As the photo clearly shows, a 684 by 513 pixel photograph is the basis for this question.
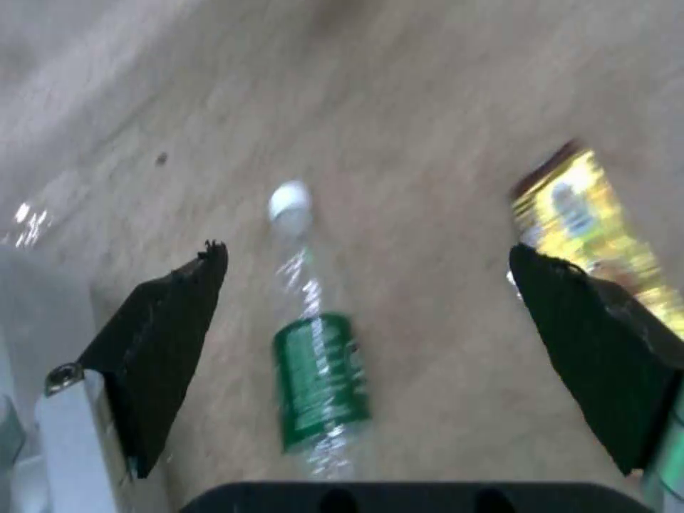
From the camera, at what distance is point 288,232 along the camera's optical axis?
29.0 cm

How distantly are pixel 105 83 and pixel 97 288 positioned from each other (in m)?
0.199

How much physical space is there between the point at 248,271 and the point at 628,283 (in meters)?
0.286

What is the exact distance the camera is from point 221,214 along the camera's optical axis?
32.9 cm

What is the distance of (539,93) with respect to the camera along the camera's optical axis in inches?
11.57

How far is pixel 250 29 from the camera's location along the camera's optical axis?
38.2 cm

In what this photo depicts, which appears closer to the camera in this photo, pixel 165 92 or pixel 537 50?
pixel 537 50

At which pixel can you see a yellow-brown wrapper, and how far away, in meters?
(591,221), 0.245 meters

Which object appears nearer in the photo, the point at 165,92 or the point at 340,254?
the point at 340,254

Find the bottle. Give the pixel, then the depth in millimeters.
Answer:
[321,378], 210 millimeters

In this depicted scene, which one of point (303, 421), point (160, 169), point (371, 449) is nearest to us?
point (303, 421)

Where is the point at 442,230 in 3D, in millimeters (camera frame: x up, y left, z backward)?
(16, -80, -282)

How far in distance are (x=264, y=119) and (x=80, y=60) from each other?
0.275m

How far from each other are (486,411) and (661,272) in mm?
143

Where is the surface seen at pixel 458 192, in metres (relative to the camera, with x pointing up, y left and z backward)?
(0.041, -0.096, -0.287)

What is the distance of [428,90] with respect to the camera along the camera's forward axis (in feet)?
1.039

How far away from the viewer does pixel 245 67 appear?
36.9 centimetres

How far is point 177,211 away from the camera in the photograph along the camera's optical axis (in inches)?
13.40

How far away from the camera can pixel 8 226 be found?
0.389 meters
